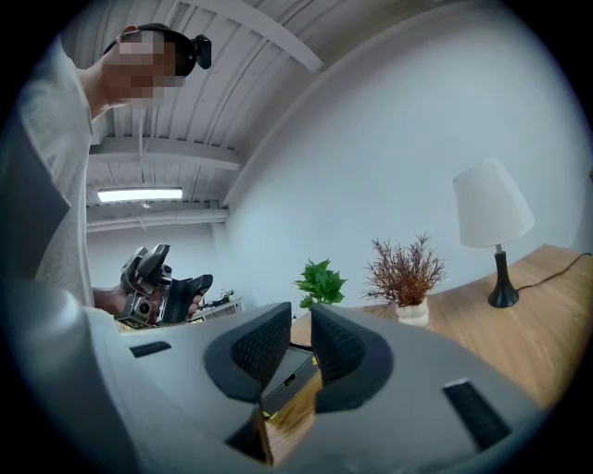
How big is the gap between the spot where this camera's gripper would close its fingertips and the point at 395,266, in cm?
38.0

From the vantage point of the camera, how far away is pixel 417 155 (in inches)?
26.01

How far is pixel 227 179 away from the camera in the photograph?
2.512m

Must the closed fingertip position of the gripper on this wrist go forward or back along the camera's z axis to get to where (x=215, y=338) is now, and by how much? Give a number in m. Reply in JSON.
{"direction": "back", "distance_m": 0.056}

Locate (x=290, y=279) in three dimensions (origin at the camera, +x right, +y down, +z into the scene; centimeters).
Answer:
(-7.8, 52.6, 159.5)

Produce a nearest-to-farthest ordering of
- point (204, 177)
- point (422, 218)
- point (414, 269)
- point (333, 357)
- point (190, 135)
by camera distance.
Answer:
point (333, 357)
point (414, 269)
point (422, 218)
point (190, 135)
point (204, 177)

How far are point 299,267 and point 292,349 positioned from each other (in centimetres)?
112.9

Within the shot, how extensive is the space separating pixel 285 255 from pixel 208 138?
1.951 metres

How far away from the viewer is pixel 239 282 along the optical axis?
2.557m

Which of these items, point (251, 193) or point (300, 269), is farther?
point (251, 193)

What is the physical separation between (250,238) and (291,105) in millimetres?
1841

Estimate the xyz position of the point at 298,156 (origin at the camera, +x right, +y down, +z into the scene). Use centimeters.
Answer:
(1.8, -79.8, 133.1)

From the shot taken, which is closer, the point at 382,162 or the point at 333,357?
the point at 333,357

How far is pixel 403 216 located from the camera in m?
0.787

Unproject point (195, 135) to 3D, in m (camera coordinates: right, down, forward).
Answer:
(-1.372, -1.343, 1.416)

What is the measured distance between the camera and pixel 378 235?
0.921 m

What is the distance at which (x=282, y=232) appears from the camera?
5.286ft

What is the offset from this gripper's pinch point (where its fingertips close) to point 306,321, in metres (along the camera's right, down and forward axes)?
(0.053, 0.386, 0.529)

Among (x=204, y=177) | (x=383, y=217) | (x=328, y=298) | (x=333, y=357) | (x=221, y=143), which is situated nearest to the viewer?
(x=333, y=357)

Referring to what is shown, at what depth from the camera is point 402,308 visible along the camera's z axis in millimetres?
317

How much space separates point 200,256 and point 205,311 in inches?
52.87

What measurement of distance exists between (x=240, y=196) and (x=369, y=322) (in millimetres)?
2474

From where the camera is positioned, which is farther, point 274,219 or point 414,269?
point 274,219

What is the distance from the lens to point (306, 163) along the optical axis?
1.282 m

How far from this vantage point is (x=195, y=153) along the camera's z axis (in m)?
1.469

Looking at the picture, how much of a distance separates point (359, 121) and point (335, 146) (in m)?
0.285

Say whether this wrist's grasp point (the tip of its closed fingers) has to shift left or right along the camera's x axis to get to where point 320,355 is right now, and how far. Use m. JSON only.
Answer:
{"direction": "right", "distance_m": 0.025}
